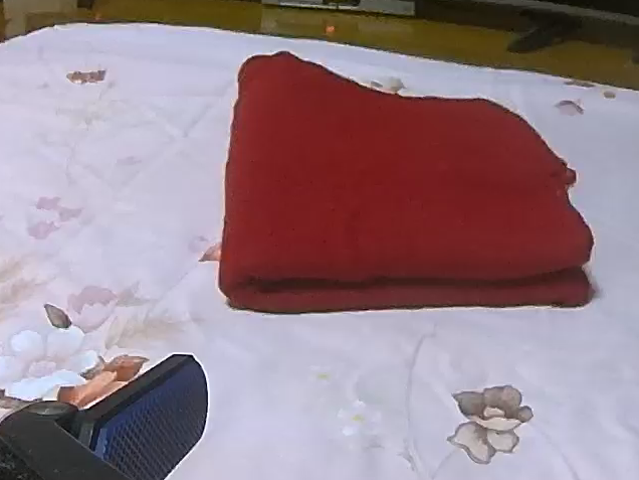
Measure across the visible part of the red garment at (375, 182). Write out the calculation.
Actual size ≈ 25.5 cm
Edge pixels: (225, 182), (573, 182)
Apparent size = 573 - 225 = 348 px
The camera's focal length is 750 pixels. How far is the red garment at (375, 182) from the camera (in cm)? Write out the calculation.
Distance = focal length × actual size / apparent size = 750 × 25.5 / 348 = 55.0 cm
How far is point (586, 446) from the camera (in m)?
0.38
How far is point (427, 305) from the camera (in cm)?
47.9
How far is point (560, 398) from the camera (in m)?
0.42
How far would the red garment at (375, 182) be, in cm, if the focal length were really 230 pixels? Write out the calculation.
Distance = focal length × actual size / apparent size = 230 × 25.5 / 348 = 16.9 cm
